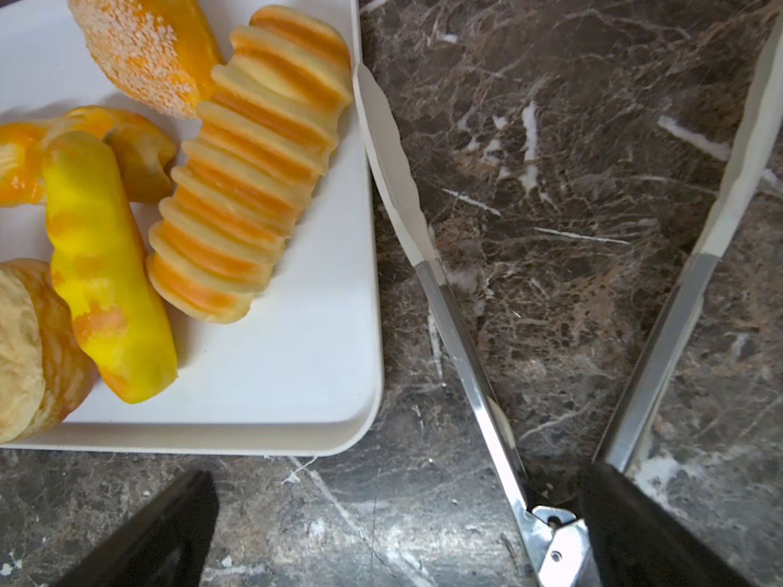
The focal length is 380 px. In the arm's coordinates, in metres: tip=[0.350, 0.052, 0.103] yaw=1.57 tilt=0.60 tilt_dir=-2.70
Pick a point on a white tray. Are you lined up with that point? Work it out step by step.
White tray: at (268, 373)
Where the gripper would land, going straight down: (449, 395)
Gap right in the picture ≈ -0.097 m
Gap up in the picture ≈ 0.005 m
Picture right, in the arm's axes = (cos(yaw), sin(yaw)) = (cos(1.57), sin(1.57)) = (0.001, 1.000)
Picture up, in the arm's axes = (-sin(yaw), cos(yaw)) = (-1.000, 0.001)
Move = gap right × picture right + gap up × picture up = -0.097 × (0.001, 1.000) + 0.005 × (-1.000, 0.001) = (-0.005, -0.097) m
Target = tip + move = (0.350, 0.052) + (-0.005, -0.097) = (0.345, -0.045) m
Distance to move = √((-0.005)² + (-0.097)²) = 0.097 m
Lined up (within 0.02 m)? 0.097 ≥ 0.02, so no
